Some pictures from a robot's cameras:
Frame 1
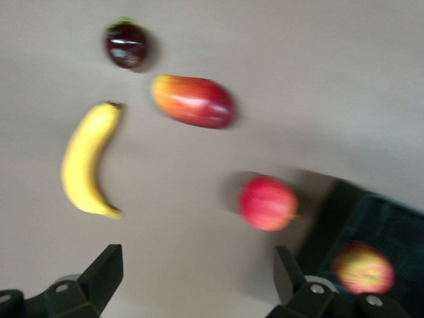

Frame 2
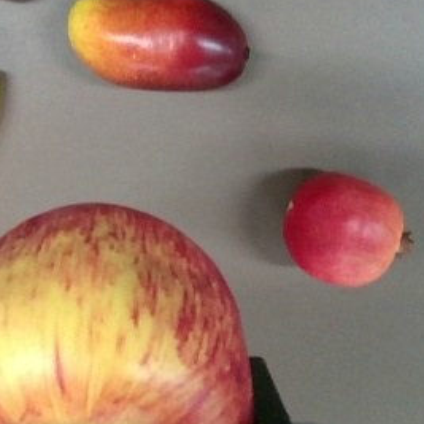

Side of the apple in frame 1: right.
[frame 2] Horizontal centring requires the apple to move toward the right.
